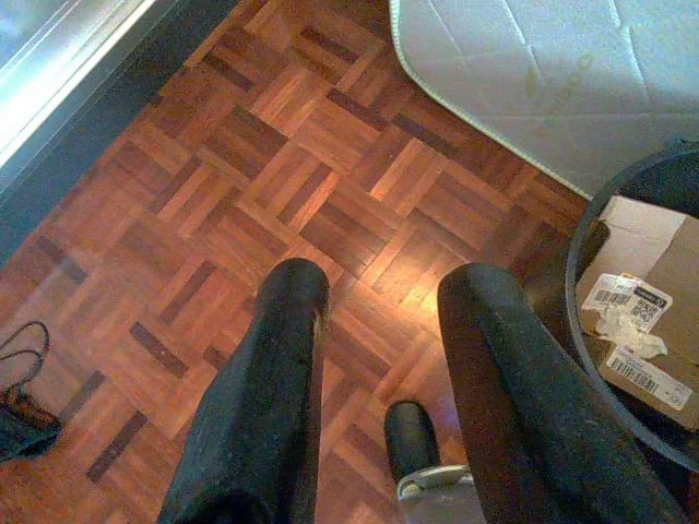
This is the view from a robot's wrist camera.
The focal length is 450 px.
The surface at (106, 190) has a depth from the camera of 73.7 centimeters.
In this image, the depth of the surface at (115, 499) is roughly 63.6 centimeters.
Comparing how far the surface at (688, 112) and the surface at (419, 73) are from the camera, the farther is the surface at (419, 73).
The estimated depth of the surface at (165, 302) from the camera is 69.0 centimeters.
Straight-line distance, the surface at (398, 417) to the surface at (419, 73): 50.9 centimeters.
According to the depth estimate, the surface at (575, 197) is 65.5 centimeters from the camera.
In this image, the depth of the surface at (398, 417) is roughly 60.4 centimeters.
